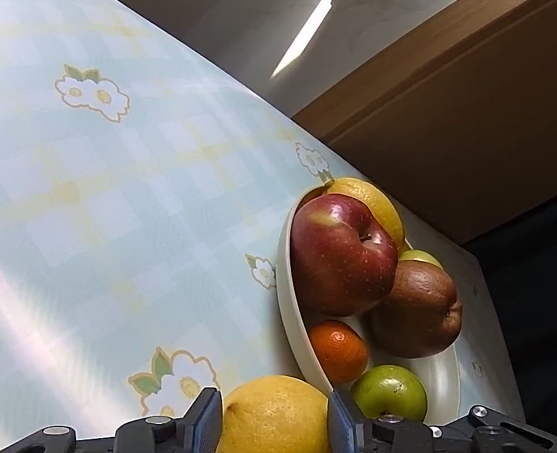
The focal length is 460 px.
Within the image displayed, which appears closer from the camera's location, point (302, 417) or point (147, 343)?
point (302, 417)

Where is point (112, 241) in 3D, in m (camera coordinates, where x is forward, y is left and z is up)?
(0.195, 0.073, -0.005)

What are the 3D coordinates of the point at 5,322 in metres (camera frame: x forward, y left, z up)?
(0.141, 0.097, -0.031)

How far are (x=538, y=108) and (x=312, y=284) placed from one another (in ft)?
1.209

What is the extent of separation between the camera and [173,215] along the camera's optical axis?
232 mm

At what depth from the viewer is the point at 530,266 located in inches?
24.50

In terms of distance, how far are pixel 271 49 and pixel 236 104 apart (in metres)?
0.357

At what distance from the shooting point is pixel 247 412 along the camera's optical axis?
144 mm

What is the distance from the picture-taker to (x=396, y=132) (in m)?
0.462

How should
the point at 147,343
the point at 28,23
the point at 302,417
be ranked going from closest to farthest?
the point at 302,417
the point at 147,343
the point at 28,23

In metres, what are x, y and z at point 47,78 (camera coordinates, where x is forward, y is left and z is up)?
(0.211, 0.118, 0.080)

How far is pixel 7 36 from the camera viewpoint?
0.203 metres

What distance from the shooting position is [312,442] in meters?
0.138

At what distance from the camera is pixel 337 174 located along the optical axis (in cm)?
41.3

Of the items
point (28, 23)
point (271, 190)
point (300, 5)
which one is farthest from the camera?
point (300, 5)

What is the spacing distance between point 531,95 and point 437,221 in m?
0.225

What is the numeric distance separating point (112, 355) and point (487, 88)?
41.6 centimetres

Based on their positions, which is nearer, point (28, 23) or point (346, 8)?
point (28, 23)

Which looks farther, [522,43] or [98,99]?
[522,43]

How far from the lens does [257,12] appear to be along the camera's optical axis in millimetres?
748

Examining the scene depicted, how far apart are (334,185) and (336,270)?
84 mm

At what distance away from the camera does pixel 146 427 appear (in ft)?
0.302

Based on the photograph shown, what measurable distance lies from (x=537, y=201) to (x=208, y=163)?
500mm
